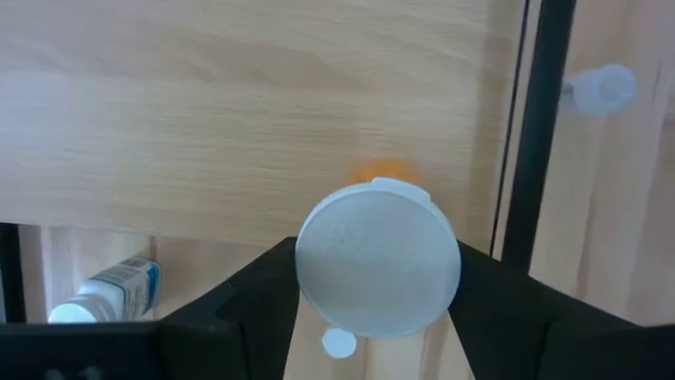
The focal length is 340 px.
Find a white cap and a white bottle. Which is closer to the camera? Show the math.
White cap: pixel (378, 262), depth ≈ 9.2 cm
White bottle: pixel (116, 297), depth ≈ 27.3 cm
Depths: 9.2 < 27.3
Closer: white cap
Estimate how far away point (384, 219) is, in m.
0.089
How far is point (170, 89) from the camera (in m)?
0.156
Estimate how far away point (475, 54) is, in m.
0.146
